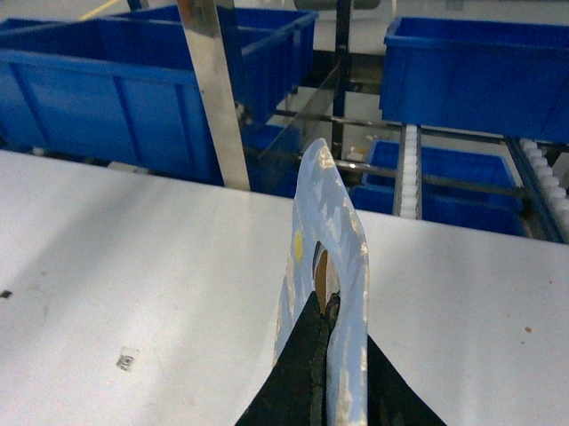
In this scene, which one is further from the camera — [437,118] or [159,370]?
[437,118]

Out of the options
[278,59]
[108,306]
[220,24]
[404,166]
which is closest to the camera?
[220,24]

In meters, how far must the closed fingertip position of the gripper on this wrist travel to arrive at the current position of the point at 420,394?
0.248

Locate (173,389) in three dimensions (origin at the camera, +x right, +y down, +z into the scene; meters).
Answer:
(-0.102, 0.147, 0.308)

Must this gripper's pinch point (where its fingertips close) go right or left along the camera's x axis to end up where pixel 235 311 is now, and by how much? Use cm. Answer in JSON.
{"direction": "left", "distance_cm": 6.5}

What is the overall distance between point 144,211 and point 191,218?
0.217 ft

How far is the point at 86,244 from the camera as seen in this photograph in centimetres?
42.4

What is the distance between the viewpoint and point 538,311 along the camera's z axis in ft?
1.100

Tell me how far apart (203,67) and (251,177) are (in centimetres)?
14.9

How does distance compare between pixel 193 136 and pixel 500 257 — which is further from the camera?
pixel 193 136

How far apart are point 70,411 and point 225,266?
0.184 m

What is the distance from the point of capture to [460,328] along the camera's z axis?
0.329 metres

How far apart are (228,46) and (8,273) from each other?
350 mm

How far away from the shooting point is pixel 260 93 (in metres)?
0.675

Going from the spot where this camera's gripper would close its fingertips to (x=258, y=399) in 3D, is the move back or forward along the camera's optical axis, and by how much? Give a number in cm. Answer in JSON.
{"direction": "back", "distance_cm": 3.8}

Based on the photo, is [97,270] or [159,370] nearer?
[159,370]

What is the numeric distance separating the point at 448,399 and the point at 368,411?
27.9cm

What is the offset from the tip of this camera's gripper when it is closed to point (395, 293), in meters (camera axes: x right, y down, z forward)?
(0.095, 0.050, 0.256)

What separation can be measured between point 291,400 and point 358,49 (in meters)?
1.104

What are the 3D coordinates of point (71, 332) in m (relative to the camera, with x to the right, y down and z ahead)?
(-0.216, 0.110, 0.348)

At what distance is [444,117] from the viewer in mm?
731

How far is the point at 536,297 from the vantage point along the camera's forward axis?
1.132 ft

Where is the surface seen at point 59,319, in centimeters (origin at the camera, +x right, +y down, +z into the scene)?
(-23.6, 10.0, 35.9)

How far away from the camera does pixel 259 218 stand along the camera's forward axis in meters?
0.433

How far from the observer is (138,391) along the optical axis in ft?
1.012

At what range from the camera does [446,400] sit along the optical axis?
291mm

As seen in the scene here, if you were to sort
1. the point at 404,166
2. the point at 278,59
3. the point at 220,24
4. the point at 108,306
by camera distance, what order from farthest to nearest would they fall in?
1. the point at 278,59
2. the point at 404,166
3. the point at 108,306
4. the point at 220,24
